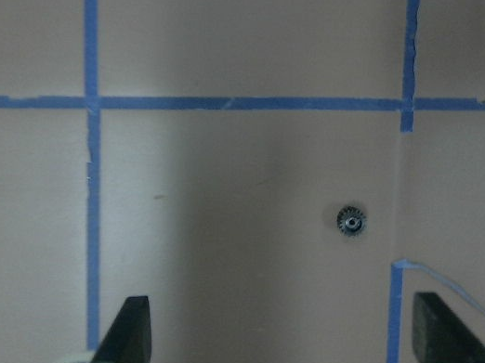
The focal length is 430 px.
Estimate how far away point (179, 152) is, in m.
0.351
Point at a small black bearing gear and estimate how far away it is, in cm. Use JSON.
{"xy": [350, 218], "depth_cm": 35.6}
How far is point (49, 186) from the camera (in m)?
0.350
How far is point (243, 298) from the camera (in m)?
0.362
